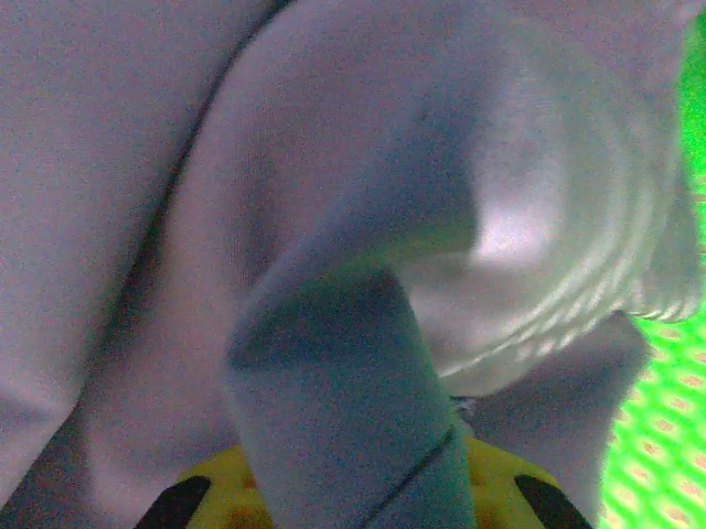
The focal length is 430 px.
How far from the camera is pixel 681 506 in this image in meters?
0.168

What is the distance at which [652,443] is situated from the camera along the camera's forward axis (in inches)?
6.78

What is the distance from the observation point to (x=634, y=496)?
0.556 feet

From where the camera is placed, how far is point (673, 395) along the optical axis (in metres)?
0.175

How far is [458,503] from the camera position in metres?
0.057

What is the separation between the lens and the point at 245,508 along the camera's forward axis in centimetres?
5.8

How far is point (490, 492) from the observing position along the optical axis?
5.9cm

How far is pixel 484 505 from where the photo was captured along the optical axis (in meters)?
0.058

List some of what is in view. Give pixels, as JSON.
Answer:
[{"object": "lavender skirt", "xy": [335, 219]}]
